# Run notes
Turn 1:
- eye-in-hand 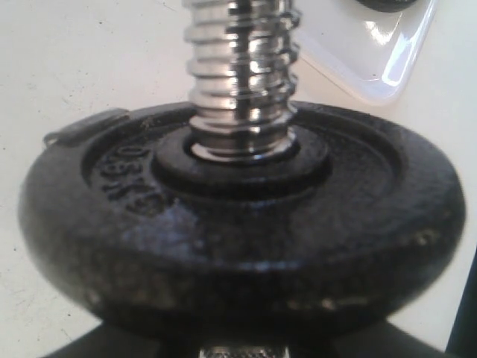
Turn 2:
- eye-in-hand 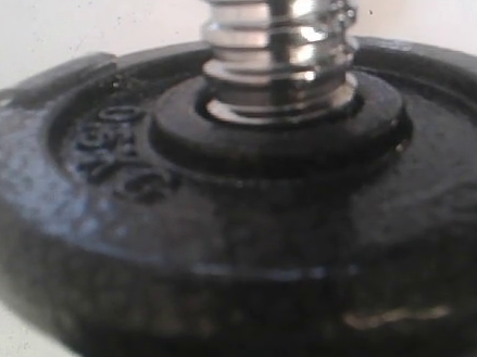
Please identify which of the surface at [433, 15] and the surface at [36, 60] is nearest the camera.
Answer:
The surface at [36, 60].
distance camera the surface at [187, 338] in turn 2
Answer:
Around 0.06 m.
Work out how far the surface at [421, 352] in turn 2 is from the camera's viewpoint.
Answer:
Around 0.07 m.
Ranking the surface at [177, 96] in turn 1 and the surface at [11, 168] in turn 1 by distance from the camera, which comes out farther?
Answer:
The surface at [177, 96] in turn 1.
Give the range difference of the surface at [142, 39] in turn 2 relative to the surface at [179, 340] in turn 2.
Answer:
Around 0.15 m.
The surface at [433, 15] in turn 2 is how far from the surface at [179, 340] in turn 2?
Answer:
Around 0.24 m.
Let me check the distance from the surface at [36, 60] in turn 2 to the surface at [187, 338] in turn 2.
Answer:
Around 0.16 m.
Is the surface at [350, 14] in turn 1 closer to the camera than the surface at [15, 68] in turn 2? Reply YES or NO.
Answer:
NO.
